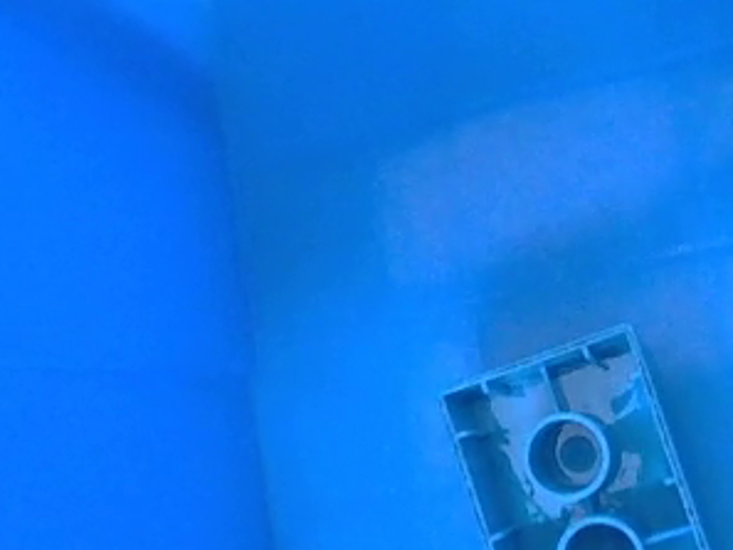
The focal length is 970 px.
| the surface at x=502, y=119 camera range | 17 cm. |
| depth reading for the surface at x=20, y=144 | 15 cm. |
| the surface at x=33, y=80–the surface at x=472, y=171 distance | 7 cm. |
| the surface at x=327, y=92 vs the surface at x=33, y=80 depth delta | 3 cm. |
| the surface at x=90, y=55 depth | 17 cm. |
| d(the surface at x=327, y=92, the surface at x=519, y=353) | 6 cm. |
